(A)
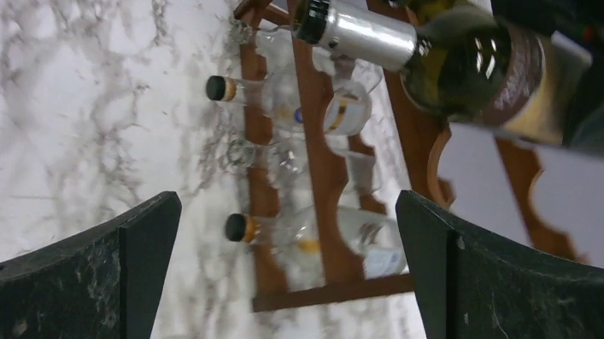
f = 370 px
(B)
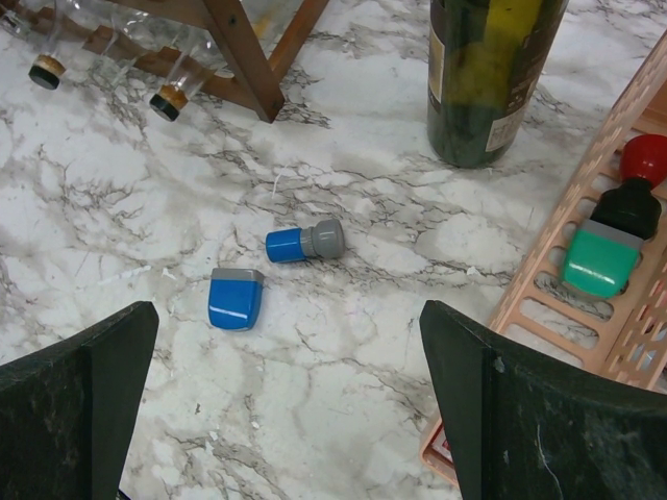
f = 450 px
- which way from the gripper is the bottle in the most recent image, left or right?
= right
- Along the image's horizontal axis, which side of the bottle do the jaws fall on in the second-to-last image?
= left
